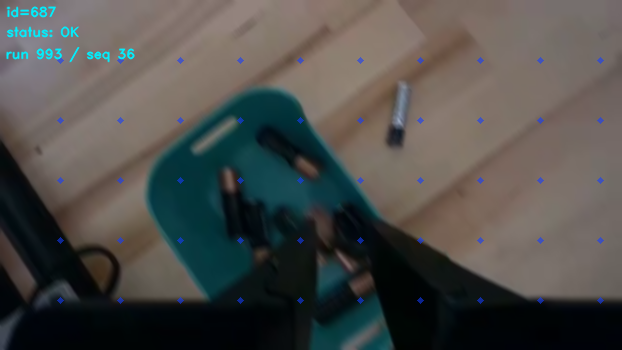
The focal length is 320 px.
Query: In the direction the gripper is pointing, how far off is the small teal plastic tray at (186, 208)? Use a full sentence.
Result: The axial distance from the jaws to the small teal plastic tray at (186, 208) is 83 millimetres.
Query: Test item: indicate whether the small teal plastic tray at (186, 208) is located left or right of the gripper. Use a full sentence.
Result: To bring the tool in line with the small teal plastic tray at (186, 208), nudge it left.
